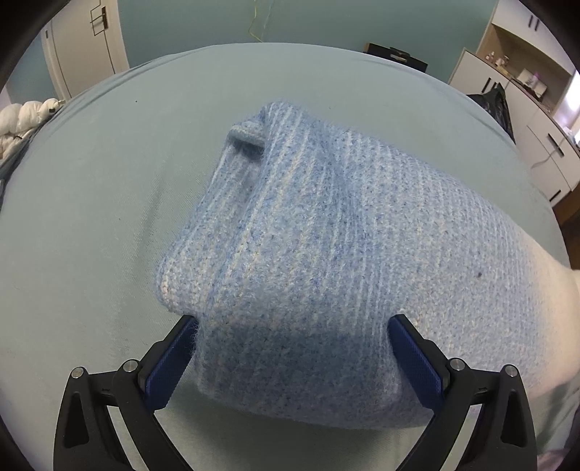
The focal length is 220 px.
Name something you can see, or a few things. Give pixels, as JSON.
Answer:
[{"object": "black box", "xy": [397, 56]}, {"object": "dark bag", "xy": [493, 105]}, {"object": "white padded blanket", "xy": [25, 120]}, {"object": "light blue bed sheet", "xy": [91, 181]}]

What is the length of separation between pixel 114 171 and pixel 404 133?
27.1 centimetres

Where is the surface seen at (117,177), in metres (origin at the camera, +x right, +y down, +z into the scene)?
(-0.136, -0.056, 0.128)

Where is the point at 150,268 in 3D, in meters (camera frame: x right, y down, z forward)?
(-0.077, 0.010, 0.105)

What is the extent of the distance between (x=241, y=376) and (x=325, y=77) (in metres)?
0.32

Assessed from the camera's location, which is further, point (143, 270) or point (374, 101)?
point (374, 101)

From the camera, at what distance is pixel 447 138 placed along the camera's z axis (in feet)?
0.68

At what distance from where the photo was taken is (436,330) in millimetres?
98

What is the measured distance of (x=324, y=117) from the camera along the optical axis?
6.92 inches

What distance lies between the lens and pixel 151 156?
0.14 meters

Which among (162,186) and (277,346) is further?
(162,186)

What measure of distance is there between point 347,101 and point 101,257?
263 millimetres

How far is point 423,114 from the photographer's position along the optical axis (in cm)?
22.7

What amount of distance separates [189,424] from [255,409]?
36mm

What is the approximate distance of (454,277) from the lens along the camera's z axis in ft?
0.35

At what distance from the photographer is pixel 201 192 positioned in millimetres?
128

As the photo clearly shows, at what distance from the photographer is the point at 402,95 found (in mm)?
246

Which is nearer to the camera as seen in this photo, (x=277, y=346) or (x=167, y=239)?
(x=277, y=346)
